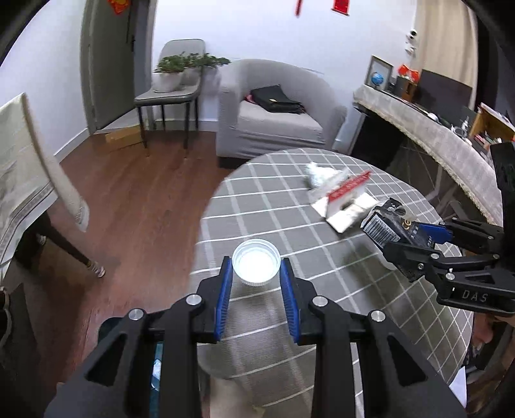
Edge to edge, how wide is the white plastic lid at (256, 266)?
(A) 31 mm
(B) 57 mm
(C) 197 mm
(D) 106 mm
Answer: (A) 31 mm
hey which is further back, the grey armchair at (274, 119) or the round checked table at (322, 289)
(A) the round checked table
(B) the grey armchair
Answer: (B) the grey armchair
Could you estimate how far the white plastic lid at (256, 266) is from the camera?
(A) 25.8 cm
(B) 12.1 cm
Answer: (B) 12.1 cm
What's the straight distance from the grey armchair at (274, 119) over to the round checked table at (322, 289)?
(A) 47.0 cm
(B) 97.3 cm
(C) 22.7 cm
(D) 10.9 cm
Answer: (B) 97.3 cm
